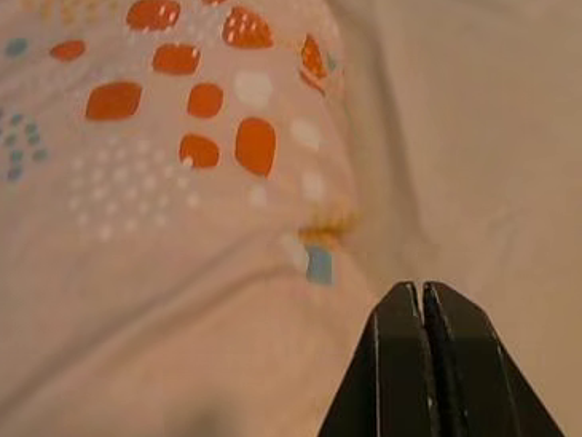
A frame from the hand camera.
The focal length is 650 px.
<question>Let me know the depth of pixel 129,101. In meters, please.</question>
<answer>0.362 m</answer>
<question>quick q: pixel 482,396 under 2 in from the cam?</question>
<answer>No</answer>
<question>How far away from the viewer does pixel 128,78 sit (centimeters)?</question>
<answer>37.4 cm</answer>
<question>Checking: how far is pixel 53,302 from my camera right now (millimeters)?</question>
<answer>302 mm</answer>
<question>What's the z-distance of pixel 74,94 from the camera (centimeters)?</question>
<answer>37.1 cm</answer>
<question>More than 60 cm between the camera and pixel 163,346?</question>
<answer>No</answer>
